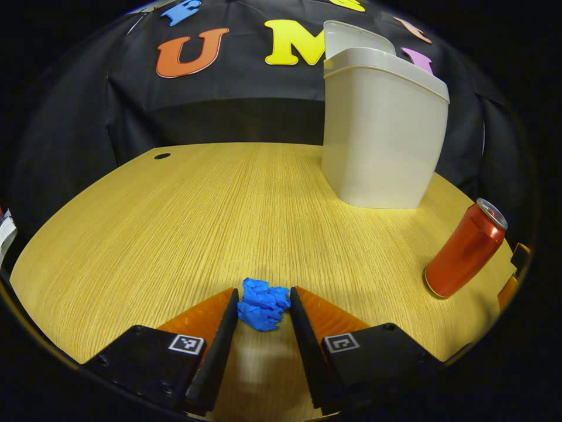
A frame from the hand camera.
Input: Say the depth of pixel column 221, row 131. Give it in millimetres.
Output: 553 millimetres.
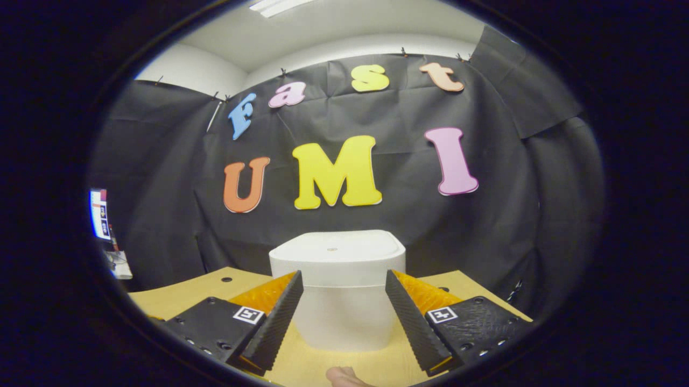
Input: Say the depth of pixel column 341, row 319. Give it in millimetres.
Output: 202 millimetres.
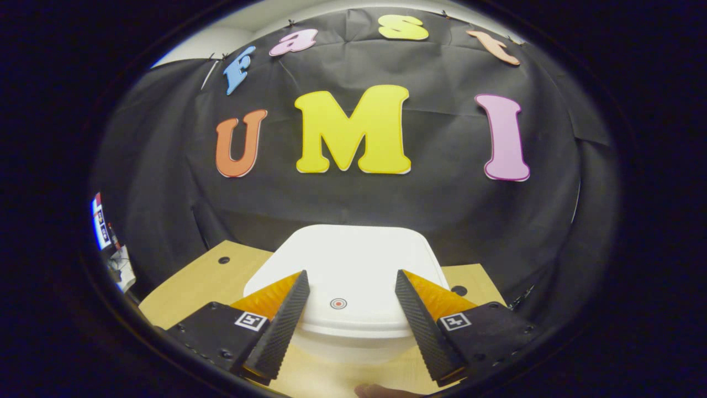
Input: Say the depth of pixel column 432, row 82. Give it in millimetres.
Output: 360 millimetres.
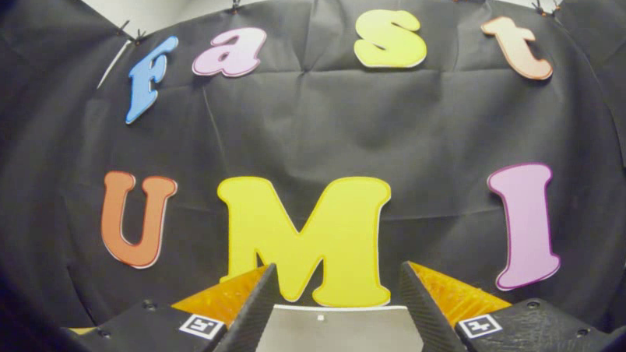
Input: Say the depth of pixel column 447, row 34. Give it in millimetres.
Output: 497 millimetres.
